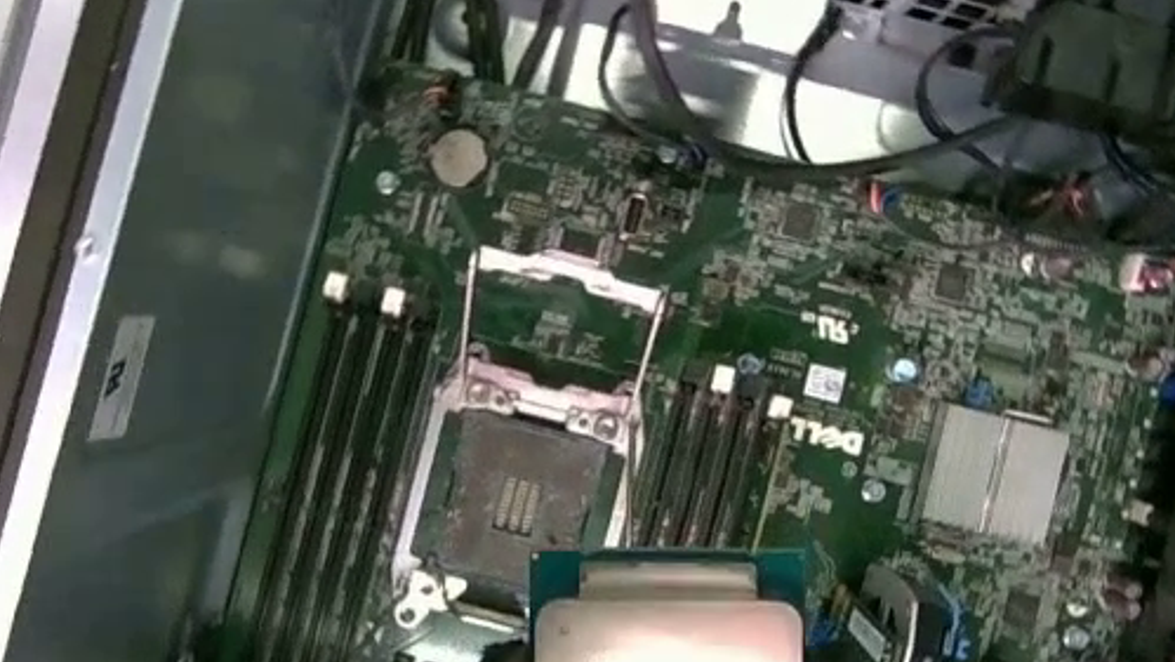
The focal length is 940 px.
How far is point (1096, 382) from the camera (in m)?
0.33
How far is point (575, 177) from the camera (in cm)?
33.5
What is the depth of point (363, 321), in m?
0.33
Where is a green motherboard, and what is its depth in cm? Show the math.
Location: (582, 335)
Edges: (284, 388), (1109, 570)
Size in the image = √((1109 − 284)² + (570 − 388)²) = 845 px
Physical size ≈ 30.1 cm
Distance from the camera = focal length × physical size ÷ size in the image = 940 × 30.1 ÷ 845 = 33.5 cm
